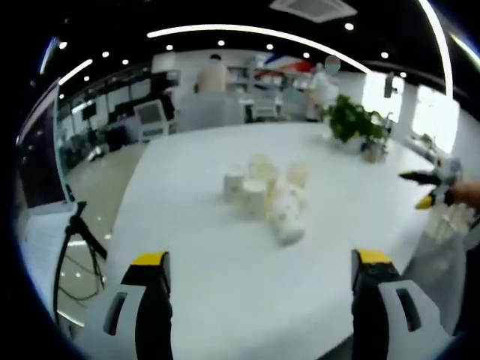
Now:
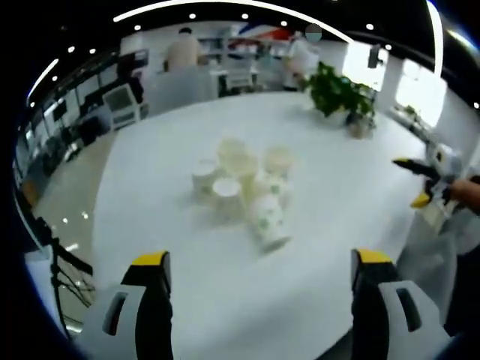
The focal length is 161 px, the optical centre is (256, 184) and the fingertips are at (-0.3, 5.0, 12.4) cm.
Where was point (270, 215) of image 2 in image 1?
[288, 210]
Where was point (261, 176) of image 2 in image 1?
[282, 182]
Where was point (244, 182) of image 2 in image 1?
[268, 186]
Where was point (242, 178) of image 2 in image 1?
[267, 181]
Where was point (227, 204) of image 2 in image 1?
[253, 200]
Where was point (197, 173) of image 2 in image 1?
[230, 174]
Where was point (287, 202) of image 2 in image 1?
[304, 206]
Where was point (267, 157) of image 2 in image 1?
[288, 169]
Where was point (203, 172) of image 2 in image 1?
[235, 174]
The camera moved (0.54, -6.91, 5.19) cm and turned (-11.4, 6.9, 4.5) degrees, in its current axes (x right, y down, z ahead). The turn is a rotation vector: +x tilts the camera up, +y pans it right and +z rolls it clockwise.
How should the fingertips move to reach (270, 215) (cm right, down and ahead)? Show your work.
Match in image 1: (288, 210)
Lens distortion: small
Without the rotation = (288, 210) rotated by (11.4, -6.9, -4.5) degrees = (269, 176)
Disparity in y = 176 - 215 = -39 px
Pixels from centre = 176 - 184 = -8 px
Depth = (focal length · move down - pixels from centre · move ahead) / disparity = (161 · (-6.91) - (-8) · 5.19) / (-39) = (-1112.51 - (-41.52)) / (-39) = -1070.99 / (-39) = 27.5 cm
Right of the camera ≈ 2.5 cm
Down from the camera ≈ 5.4 cm
From the fingertips = (right, down, depth) - fingertips = (2.5, 5.4, 27.5) - (-0.3, 5.0, 12.4) = (2.8, 0.4, 15.1) cm
Is that point where the fingertips would close? no
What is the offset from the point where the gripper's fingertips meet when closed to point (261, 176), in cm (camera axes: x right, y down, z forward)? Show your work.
Match in image 1: (282, 182)
Lens distortion: small
Without the rotation = (282, 182) rotated by (11.4, -6.9, -4.5) degrees = (261, 148)
Disparity in y = 148 - 176 = -28 px
Pixels from centre = 148 - 184 = -36 px
Depth = (focal length · move down - pixels from centre · move ahead) / disparity = (161 · (-6.91) - (-36) · 5.19) / (-28) = (-1112.51 - (-186.84)) / (-28) = -925.67 / (-28) = 33.1 cm
Right of the camera = (x - centre x) · depth / focal length = (261 - 256) · 33.1 / 161 = 1.0 cm
Down from the camera = (y - centre y) · depth / focal length = (176 - 184) · 33.1 / 161 = -1.6 cm
From the fingertips = (right, down, depth) - fingertips = (1.0, -1.6, 33.1) - (-0.3, 5.0, 12.4) = (1.3, -6.6, 20.7) cm
Is that point where the fingertips would close? no
